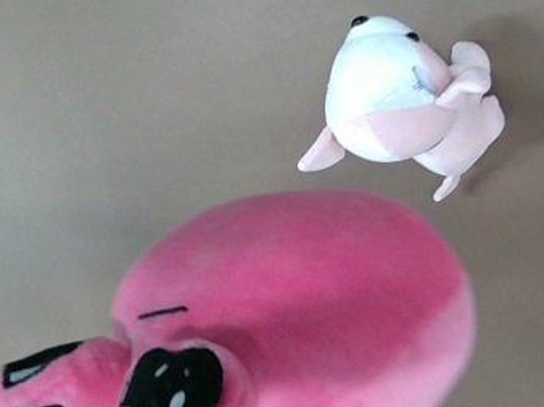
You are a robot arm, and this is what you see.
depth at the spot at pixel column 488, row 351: 65.1 cm
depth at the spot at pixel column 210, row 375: 22.7 cm
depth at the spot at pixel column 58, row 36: 89.1 cm
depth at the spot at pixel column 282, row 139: 72.4 cm
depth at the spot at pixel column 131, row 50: 82.0 cm
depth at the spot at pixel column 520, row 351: 62.7 cm
